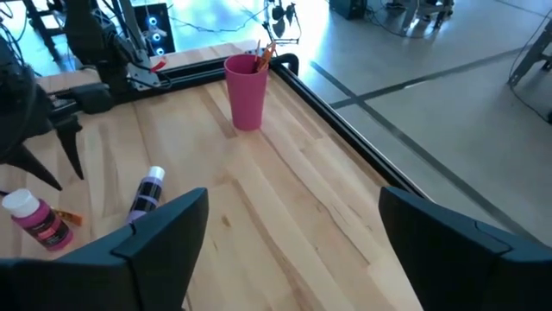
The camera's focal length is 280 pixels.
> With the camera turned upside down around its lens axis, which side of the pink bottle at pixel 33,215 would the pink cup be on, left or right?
left
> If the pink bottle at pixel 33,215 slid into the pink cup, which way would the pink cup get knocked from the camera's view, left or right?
right
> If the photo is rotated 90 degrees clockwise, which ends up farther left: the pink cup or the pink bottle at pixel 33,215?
the pink bottle
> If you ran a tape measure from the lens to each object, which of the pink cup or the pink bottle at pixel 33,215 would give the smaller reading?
the pink bottle
